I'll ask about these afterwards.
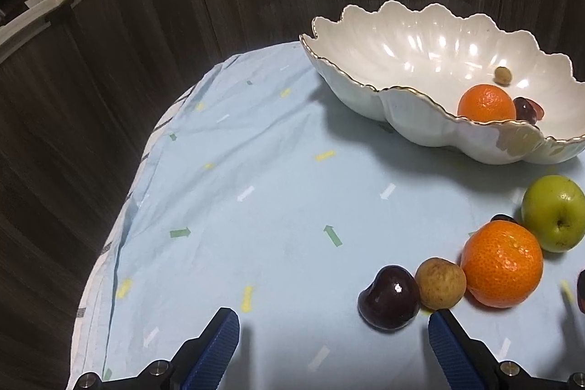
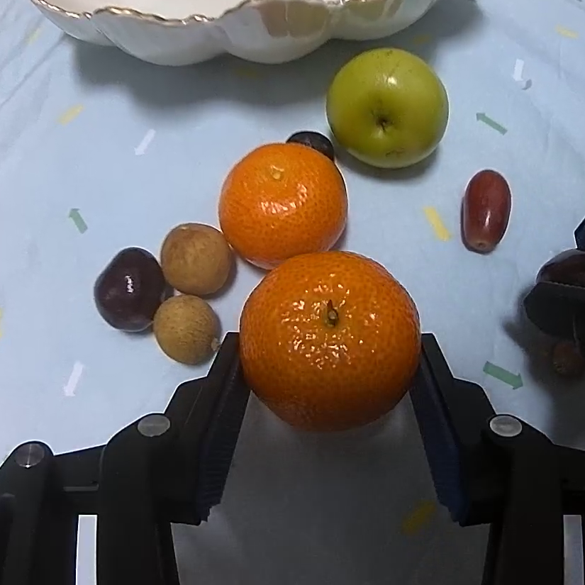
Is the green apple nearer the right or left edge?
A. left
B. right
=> B
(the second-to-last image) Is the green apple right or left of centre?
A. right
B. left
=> A
